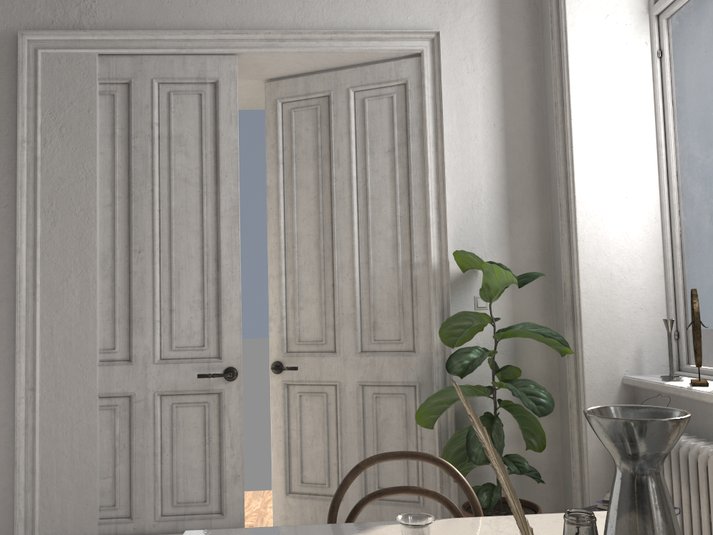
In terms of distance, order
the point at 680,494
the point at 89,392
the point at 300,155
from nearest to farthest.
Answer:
the point at 680,494 < the point at 89,392 < the point at 300,155

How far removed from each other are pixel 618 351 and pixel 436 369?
97cm

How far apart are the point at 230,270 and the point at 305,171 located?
830mm

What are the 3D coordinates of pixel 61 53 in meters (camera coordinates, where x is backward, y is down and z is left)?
(-3.62, -1.21, 1.67)

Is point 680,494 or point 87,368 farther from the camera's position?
point 87,368

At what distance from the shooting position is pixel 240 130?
140 feet

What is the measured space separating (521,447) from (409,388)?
27.9 inches

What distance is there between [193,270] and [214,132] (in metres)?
0.80

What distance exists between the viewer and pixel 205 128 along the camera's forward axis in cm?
367

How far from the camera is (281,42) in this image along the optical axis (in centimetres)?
369

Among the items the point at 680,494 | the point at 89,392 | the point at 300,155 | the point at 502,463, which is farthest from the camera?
the point at 300,155

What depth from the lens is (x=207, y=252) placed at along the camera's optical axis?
11.9ft

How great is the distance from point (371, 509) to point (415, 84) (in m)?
2.49

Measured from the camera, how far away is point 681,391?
273 cm

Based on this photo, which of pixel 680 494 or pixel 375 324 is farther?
pixel 375 324

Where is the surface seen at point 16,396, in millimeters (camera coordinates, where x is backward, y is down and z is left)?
(-3407, 694, 1823)

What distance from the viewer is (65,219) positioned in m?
3.54

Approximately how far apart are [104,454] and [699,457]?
2.92 meters

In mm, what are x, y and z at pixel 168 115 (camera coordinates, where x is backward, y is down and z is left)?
(-3662, -874, 1077)

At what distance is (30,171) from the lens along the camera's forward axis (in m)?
3.55

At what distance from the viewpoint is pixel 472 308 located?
11.9ft

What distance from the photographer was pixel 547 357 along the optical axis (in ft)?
11.9

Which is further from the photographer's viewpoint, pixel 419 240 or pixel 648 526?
pixel 419 240
